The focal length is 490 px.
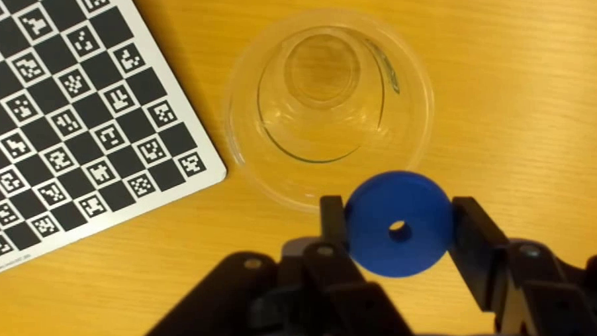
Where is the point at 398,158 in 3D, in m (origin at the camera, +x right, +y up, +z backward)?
(0.070, 0.007, -0.338)

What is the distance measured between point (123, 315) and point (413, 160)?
0.260 meters

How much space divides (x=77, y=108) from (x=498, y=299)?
0.282 metres

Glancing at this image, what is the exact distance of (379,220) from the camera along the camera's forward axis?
16.4 cm

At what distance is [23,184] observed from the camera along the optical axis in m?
0.341

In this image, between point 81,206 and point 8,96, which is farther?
point 81,206

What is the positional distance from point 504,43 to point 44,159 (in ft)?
1.027

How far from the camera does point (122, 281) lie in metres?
0.383

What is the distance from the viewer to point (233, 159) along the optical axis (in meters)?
0.334

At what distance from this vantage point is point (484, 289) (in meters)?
0.137

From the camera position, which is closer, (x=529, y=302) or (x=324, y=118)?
(x=529, y=302)

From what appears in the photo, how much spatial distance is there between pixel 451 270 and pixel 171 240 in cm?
21.4

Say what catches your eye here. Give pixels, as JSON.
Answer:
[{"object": "clear cup", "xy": [322, 148]}, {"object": "blue ring", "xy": [392, 258]}]

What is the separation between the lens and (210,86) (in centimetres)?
32.3

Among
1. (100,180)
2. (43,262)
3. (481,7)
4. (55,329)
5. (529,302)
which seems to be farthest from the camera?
(55,329)

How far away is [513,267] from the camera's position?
0.386ft

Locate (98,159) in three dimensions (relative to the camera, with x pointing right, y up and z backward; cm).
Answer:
(-13.5, 0.6, -33.3)

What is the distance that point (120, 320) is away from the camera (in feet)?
1.303
